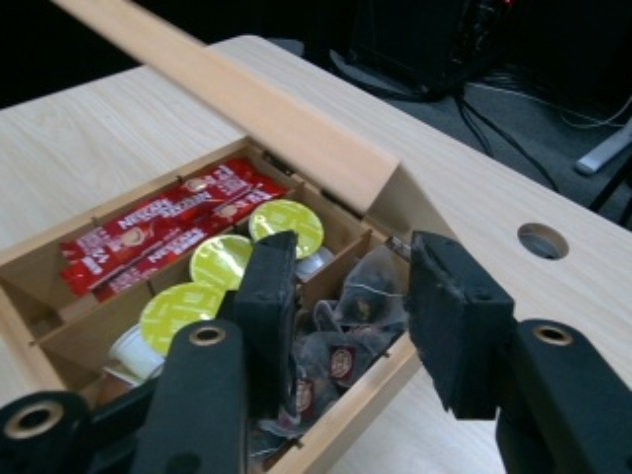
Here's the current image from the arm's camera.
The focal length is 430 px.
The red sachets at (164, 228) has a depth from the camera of 30 cm.
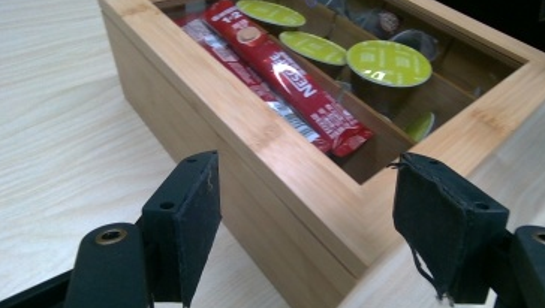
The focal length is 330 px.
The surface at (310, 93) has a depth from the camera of 19 cm.
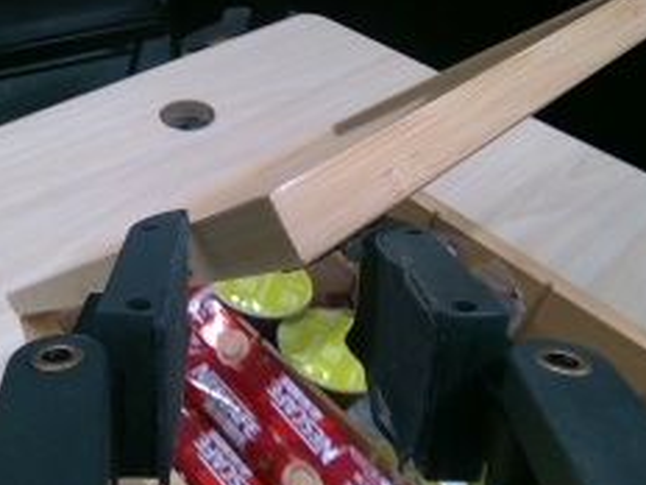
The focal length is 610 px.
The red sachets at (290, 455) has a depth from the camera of 24 cm.
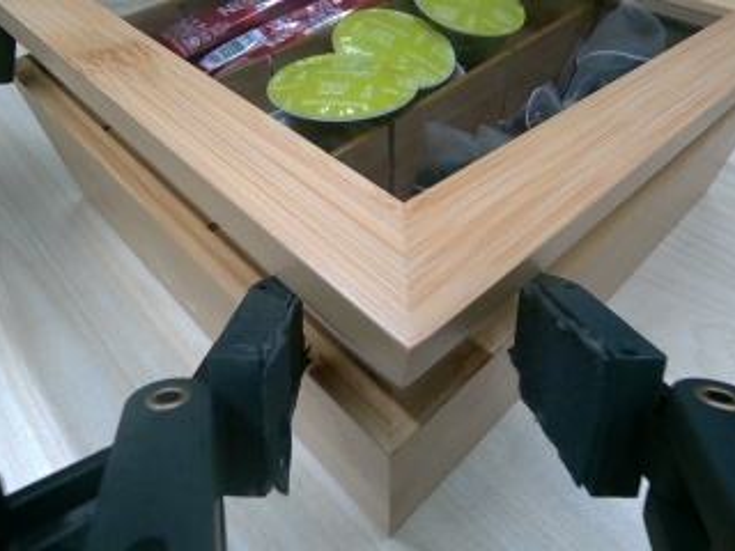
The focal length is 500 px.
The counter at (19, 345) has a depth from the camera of 21 cm.
